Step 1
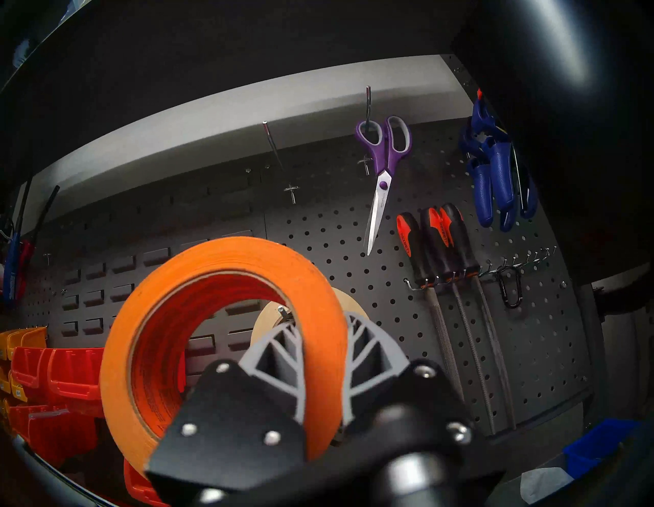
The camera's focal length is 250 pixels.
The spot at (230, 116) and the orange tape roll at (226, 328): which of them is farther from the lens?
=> The spot at (230, 116)
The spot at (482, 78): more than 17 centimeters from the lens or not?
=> Yes
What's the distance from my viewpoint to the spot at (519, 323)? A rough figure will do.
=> 31 centimeters
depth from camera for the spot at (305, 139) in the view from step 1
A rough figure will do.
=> 58 centimeters
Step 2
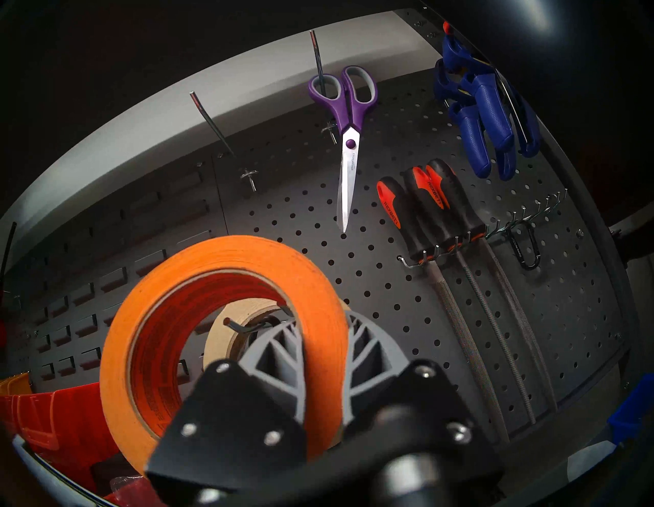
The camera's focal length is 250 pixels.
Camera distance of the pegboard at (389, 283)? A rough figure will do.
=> 28 centimeters
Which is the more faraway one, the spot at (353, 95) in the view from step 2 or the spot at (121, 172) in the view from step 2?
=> The spot at (121, 172) in the view from step 2
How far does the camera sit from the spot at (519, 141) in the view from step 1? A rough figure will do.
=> 24 centimeters
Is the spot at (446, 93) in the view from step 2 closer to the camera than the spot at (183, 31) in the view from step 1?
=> Yes
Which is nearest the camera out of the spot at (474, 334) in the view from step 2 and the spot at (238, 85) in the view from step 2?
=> The spot at (474, 334) in the view from step 2
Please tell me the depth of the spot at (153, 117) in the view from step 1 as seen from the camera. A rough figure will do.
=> 66 centimeters
